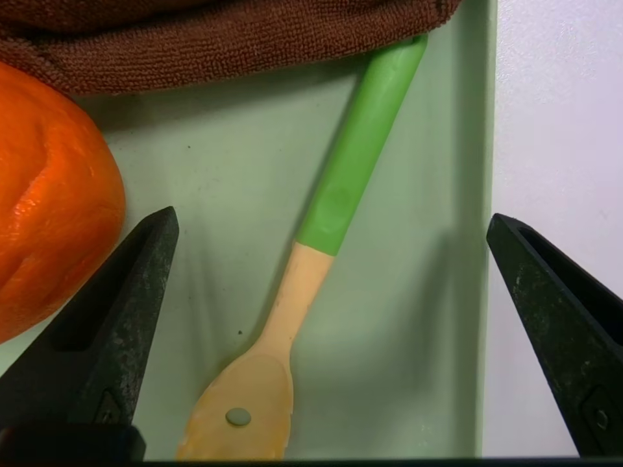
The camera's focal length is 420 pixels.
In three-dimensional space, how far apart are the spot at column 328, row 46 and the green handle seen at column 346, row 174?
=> 37 millimetres
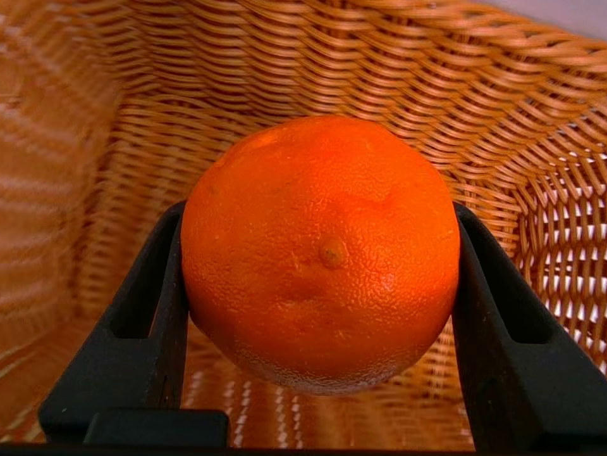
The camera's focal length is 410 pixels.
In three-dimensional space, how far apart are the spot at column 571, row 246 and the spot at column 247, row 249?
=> 195 millimetres
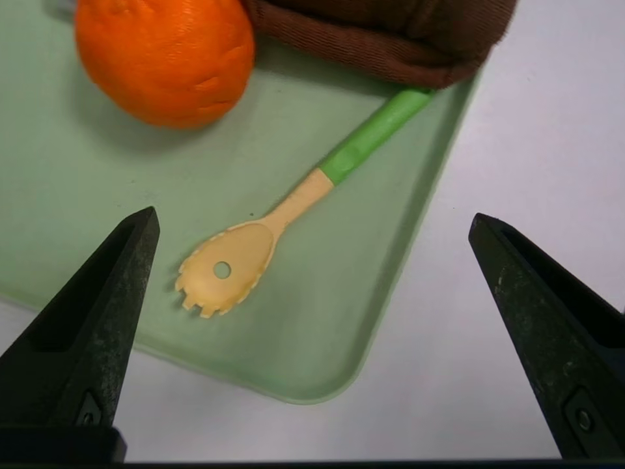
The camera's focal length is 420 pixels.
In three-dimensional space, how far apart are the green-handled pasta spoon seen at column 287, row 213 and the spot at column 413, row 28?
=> 106 millimetres
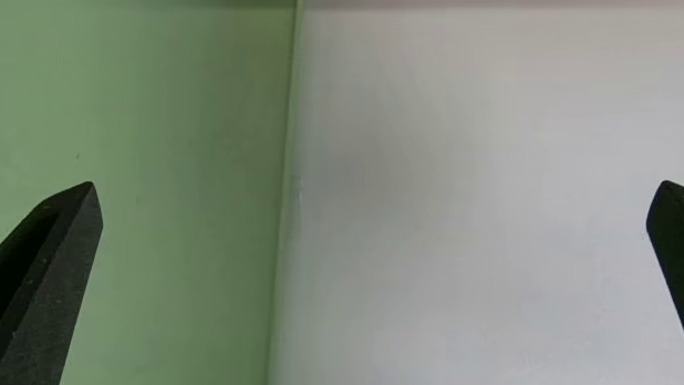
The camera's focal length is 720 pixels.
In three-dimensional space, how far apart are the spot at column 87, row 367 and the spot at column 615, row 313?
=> 254 millimetres
